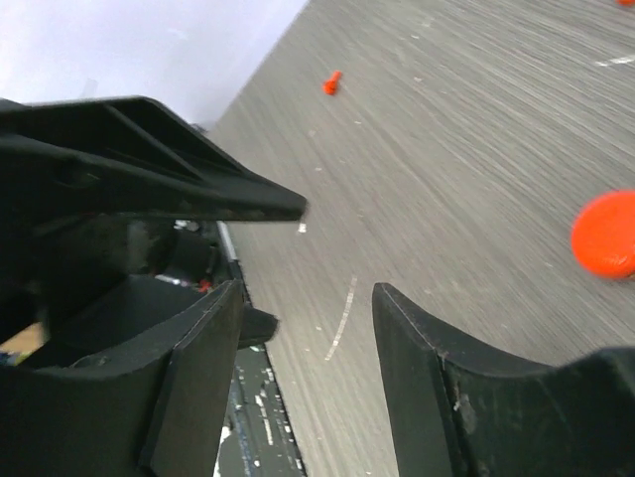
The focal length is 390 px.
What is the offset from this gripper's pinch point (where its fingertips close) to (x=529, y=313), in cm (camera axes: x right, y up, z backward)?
(14.3, -2.8, -10.1)

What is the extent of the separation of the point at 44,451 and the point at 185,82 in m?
0.686

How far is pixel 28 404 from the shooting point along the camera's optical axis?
0.145ft

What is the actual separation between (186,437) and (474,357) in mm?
65

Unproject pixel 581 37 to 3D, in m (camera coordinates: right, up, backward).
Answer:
(0.195, 0.149, -0.279)

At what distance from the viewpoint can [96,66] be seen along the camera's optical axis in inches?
22.92

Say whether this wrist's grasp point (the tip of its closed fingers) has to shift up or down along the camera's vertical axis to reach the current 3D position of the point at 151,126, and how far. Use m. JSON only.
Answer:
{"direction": "up", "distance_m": 0.064}

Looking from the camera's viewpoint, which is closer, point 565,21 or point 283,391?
point 565,21

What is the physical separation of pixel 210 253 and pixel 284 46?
32.3cm

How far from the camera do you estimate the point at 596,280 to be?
0.230 meters

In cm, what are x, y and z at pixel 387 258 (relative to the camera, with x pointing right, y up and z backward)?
(6.5, -1.4, -33.7)

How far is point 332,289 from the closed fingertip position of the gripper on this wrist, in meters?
0.222

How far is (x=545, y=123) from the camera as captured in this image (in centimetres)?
27.9

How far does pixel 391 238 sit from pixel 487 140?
109 mm

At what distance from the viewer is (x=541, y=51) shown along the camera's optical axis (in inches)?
11.71

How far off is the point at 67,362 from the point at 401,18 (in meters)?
0.437

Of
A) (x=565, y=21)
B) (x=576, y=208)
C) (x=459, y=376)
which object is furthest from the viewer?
(x=565, y=21)

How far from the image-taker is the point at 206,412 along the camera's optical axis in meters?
0.104

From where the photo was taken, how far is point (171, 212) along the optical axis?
0.124 m

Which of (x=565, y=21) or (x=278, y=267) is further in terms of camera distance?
(x=278, y=267)

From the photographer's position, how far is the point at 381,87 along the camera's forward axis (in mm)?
405

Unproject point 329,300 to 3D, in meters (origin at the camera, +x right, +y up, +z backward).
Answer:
(0.017, -0.054, -0.366)

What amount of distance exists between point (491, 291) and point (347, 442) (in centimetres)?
16.3

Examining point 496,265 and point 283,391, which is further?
point 283,391

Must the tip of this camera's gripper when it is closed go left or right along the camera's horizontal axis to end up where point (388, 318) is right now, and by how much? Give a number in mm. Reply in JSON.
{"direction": "right", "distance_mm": 26}

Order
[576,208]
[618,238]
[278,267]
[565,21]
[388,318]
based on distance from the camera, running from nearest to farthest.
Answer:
[388,318] → [618,238] → [576,208] → [565,21] → [278,267]

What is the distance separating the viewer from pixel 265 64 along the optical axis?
23.33 inches
